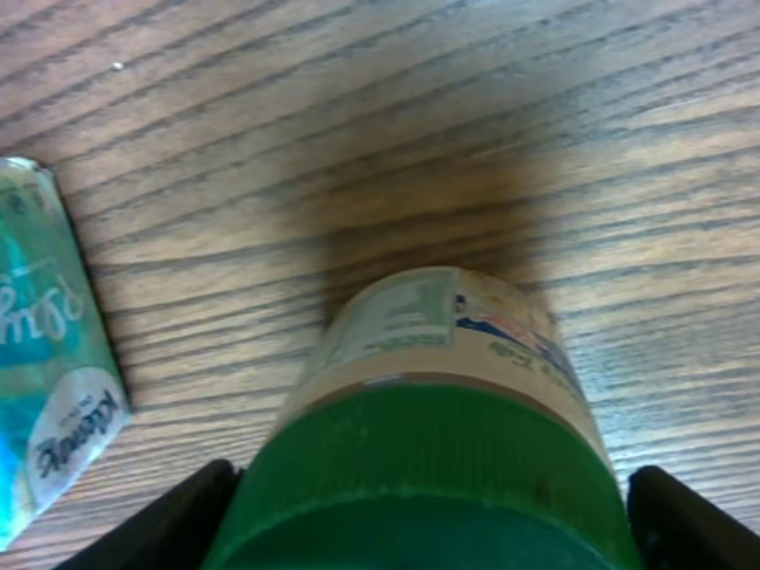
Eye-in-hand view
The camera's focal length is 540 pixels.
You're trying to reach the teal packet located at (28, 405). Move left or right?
left
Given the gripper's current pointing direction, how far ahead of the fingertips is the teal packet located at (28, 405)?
roughly 1.9 centimeters
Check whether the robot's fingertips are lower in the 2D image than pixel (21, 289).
yes
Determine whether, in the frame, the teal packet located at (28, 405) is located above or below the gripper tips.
above
